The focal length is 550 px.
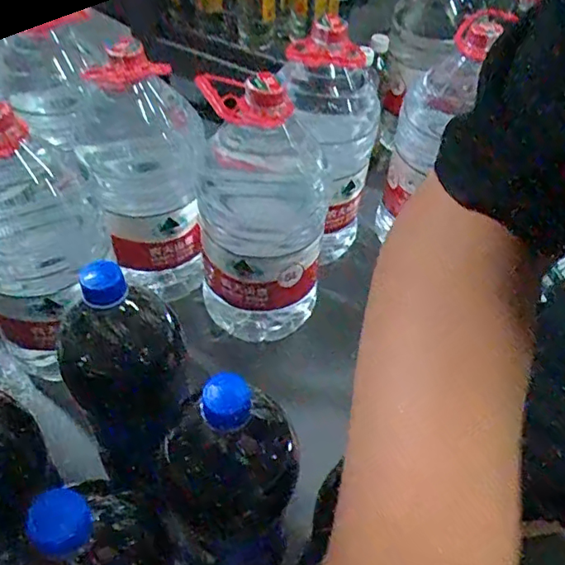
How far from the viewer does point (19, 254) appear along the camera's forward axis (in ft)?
2.422

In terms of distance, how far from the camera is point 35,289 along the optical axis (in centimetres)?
80.9

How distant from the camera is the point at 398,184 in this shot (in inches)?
31.03

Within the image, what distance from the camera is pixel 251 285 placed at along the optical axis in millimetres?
658

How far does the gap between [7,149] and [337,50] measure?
374mm

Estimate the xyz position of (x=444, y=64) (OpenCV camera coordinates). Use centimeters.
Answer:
(20.7, -27.8, 70.5)

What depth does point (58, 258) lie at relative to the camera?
770mm

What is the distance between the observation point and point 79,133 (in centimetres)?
75.0

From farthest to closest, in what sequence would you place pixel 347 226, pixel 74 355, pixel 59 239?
1. pixel 347 226
2. pixel 59 239
3. pixel 74 355

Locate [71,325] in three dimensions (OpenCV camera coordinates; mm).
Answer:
(-166, 33, 434)

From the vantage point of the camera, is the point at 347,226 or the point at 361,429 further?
the point at 347,226

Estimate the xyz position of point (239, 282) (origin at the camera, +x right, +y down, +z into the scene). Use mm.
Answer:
(-50, 0, 654)

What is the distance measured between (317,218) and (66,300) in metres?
0.293

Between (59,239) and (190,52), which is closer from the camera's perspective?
(59,239)

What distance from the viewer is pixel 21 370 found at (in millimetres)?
714

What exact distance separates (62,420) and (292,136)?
0.475 metres

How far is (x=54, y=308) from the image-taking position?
0.599 m

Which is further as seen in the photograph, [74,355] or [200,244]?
[200,244]

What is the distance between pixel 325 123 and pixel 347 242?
22.7 centimetres

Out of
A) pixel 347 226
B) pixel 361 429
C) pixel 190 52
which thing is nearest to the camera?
pixel 361 429

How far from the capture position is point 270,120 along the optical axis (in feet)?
1.809

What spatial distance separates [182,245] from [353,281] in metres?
0.299

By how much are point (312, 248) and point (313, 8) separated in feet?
1.309
